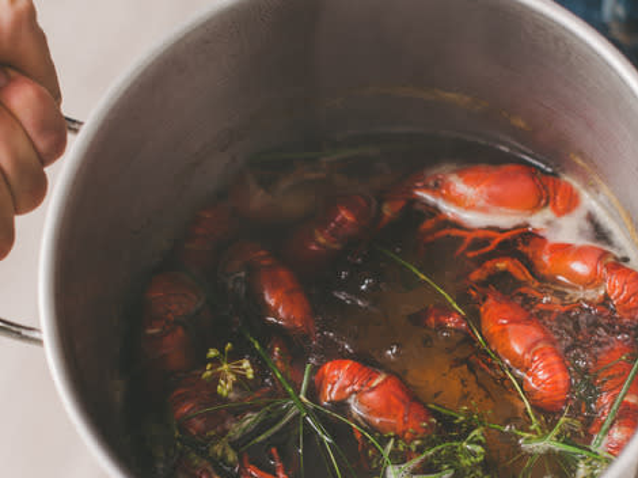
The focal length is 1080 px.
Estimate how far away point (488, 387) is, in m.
0.479
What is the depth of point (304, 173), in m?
0.553
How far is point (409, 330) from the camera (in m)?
0.493
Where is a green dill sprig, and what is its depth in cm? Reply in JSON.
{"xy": [619, 399], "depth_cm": 45.0}
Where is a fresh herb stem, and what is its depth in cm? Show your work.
Position in the image: (471, 332)
Edge pixels: (380, 246), (542, 432)
Apparent size = √((542 − 380)² + (432 − 246)²) = 247 px
Real size ≈ 11.2 cm
Depth = focal length × real size ÷ apparent size = 1080 × 11.2 ÷ 247 = 49.0 cm
